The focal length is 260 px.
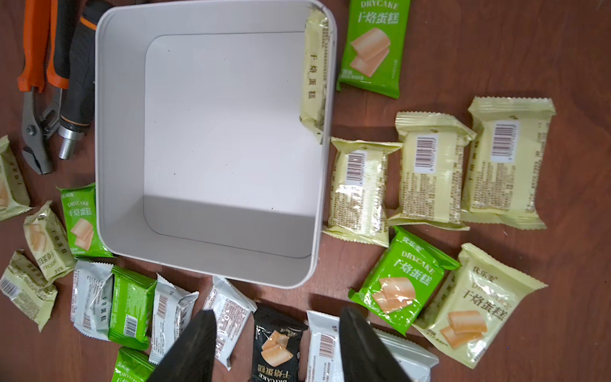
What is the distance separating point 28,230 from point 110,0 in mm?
257

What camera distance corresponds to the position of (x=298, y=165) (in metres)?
0.23

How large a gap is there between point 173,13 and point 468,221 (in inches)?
10.93

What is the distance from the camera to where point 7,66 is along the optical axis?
0.866ft

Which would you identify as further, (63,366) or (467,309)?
(63,366)

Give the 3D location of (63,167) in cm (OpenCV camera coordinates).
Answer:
(-27.2, -2.5, 26.8)

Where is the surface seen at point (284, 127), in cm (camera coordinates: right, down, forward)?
(-1.9, -5.3, 22.9)

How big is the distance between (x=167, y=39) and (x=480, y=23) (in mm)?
264

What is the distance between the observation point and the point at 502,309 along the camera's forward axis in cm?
21.0

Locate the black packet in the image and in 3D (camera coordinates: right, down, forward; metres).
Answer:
(276, 352), at (-0.028, 0.134, 0.239)

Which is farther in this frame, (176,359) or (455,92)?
(455,92)

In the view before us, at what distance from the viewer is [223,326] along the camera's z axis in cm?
25.1

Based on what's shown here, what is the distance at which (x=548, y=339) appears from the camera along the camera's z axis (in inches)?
8.91

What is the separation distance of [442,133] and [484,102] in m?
0.04

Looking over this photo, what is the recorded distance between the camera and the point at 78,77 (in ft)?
0.74

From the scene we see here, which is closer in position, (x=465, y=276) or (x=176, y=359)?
(x=176, y=359)

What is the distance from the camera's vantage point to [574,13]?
195mm

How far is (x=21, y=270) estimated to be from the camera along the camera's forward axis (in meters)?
0.29
